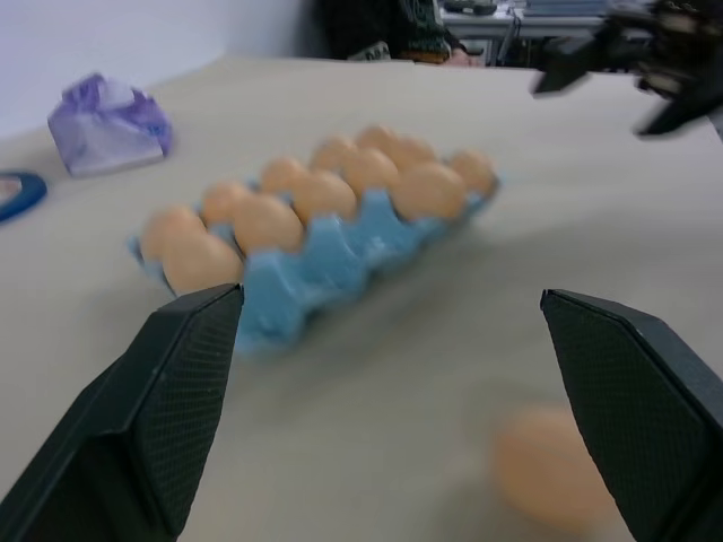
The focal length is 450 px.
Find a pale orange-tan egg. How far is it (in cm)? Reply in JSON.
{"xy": [267, 225], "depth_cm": 24.6}
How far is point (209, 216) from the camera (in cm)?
26.0
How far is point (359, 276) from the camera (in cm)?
23.8
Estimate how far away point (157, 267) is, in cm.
25.6
